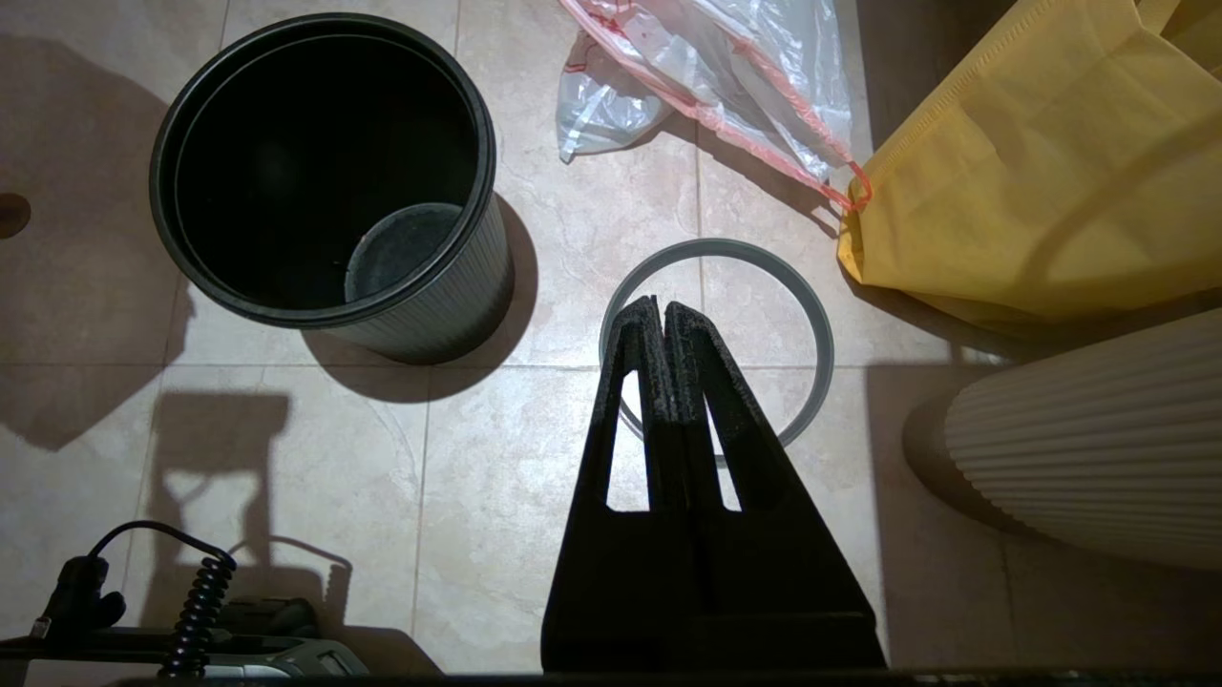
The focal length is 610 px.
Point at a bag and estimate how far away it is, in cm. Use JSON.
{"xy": [736, 58], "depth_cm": 58.9}
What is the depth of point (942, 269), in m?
0.563
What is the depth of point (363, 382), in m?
0.670
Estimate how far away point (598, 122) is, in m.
0.696
